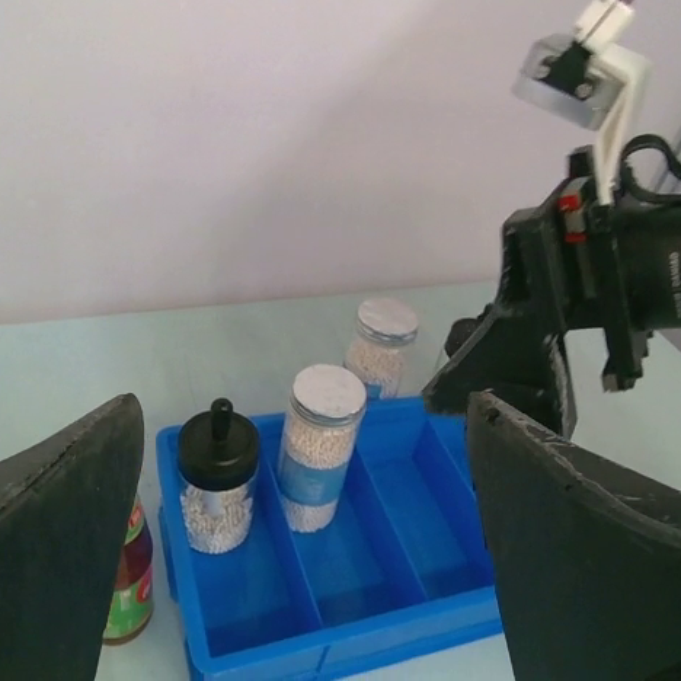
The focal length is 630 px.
Prompt: How broad is the black lid near <218, 440>?
Response: 2.5 in

Prompt: Say how far the black lid near <218, 440> is from the blue tray near <403, 558>.
Response: 6.7 in

